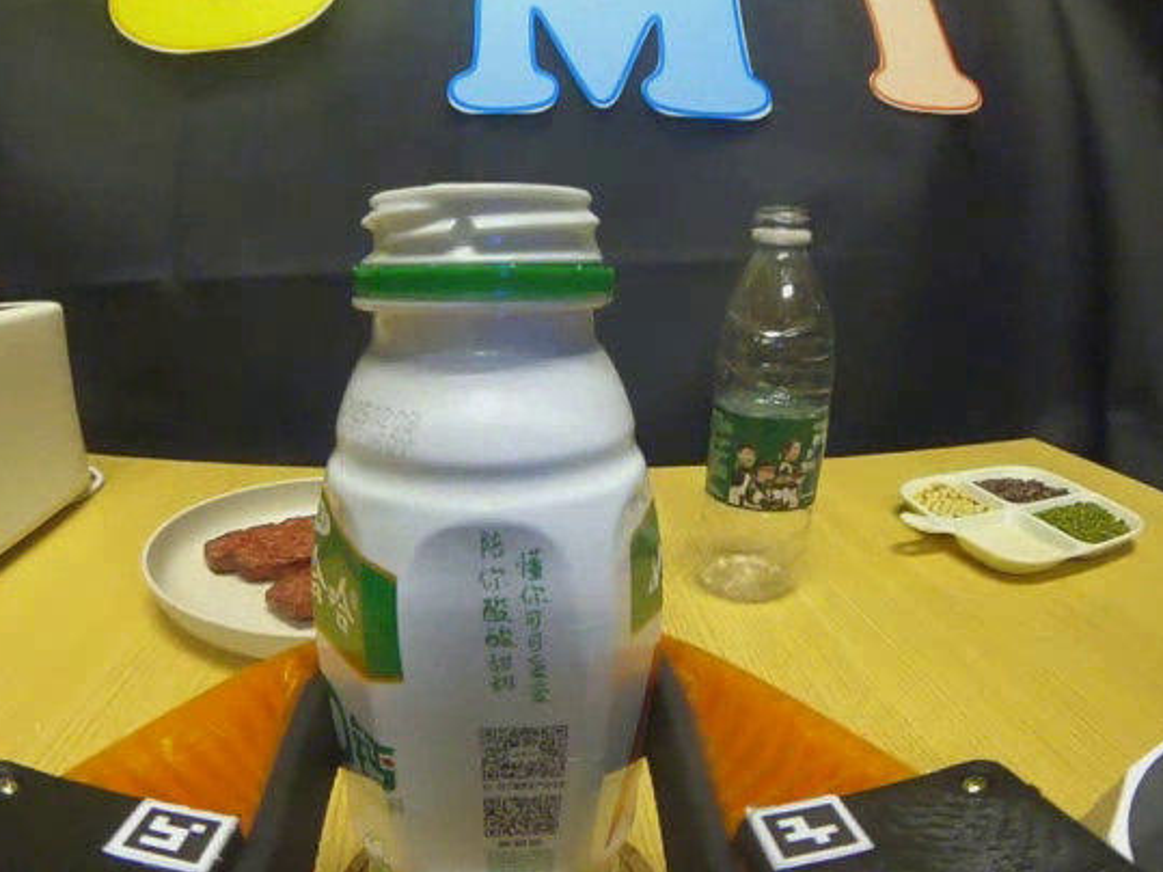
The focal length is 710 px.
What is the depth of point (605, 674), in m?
0.094
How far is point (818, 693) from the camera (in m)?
0.234
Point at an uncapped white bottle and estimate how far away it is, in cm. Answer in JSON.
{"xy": [486, 577], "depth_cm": 9.0}
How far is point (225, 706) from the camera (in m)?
0.101
